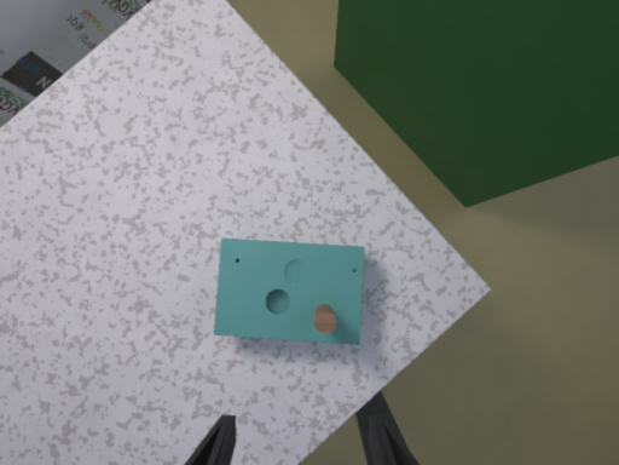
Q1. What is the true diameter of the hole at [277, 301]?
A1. 1.2in

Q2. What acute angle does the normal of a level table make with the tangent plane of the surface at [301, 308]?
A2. 90 degrees

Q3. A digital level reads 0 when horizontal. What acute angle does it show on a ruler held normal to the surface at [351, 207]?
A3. 90 degrees

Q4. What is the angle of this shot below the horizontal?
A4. 86 degrees

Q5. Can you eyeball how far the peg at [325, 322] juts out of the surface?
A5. 2.3in

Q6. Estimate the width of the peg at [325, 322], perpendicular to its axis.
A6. 0.9in

